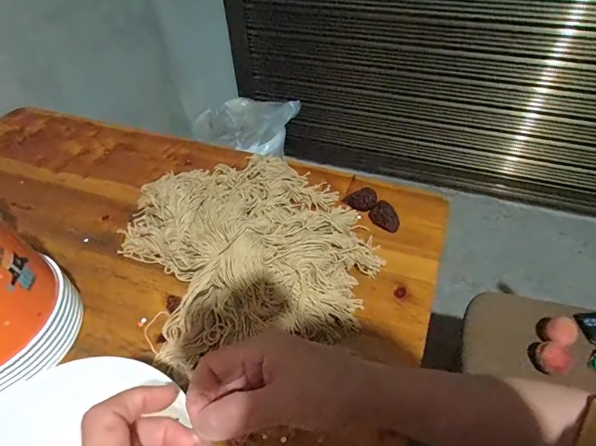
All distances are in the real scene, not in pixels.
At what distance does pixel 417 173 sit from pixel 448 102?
36.3 cm

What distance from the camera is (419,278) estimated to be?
449 mm

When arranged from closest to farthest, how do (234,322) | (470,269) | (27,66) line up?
(234,322)
(27,66)
(470,269)

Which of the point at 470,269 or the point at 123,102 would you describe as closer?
the point at 123,102

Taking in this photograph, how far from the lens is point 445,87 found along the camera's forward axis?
123.1 centimetres

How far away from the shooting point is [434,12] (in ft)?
3.593

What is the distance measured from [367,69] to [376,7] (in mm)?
214

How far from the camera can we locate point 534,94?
1.139 metres

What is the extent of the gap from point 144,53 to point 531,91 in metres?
1.110

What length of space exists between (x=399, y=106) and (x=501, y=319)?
0.905 meters

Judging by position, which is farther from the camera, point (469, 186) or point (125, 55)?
point (469, 186)

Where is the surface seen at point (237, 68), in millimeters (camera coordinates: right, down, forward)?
(-254, -646, 1578)

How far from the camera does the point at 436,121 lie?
1361 mm

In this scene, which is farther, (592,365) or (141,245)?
(592,365)

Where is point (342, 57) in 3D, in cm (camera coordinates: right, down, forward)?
(16.3, -61.1, 139.9)

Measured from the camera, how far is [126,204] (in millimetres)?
560

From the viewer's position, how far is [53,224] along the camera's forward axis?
54.1 cm

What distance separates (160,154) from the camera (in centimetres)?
64.4

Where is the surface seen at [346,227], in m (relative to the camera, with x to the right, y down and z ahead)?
(0.065, 0.007, 0.502)

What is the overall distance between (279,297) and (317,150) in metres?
1.437

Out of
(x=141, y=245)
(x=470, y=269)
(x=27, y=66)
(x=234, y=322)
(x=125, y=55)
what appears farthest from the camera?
(x=470, y=269)

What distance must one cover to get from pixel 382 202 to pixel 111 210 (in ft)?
1.280

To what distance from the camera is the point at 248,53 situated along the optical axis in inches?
59.31
